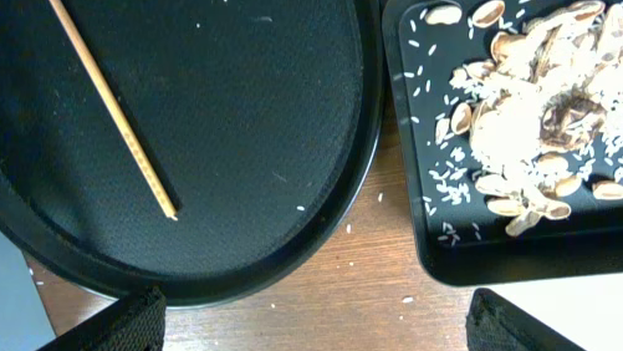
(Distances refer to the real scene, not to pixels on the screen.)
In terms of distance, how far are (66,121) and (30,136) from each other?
0.039 m

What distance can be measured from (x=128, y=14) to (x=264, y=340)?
10.95 inches

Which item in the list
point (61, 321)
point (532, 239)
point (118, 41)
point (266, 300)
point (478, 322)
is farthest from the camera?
point (61, 321)

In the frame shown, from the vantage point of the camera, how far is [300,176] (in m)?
0.296

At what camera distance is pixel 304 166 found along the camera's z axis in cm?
29.3

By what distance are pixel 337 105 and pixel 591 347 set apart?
0.827ft

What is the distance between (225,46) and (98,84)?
107 millimetres

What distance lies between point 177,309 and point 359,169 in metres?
0.188

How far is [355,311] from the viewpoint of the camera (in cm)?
32.0

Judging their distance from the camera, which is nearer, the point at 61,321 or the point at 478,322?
the point at 478,322

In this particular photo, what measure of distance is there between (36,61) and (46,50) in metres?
0.014

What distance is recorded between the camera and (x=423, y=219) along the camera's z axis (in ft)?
0.919

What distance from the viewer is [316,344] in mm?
335

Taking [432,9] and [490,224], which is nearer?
[432,9]

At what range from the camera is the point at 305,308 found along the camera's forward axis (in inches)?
12.91

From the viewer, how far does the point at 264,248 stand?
0.317m

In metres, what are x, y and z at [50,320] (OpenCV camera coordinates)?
(-0.247, 0.137, 0.385)

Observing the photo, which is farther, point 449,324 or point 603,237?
point 449,324

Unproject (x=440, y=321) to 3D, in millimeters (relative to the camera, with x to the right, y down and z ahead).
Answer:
(98, 110, 308)

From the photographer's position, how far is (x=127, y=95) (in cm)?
30.7

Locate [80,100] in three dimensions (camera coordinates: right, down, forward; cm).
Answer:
(-18.2, -5.9, 31.5)

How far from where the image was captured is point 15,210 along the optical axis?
0.345 m

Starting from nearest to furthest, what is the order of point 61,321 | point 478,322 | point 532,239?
point 478,322
point 532,239
point 61,321
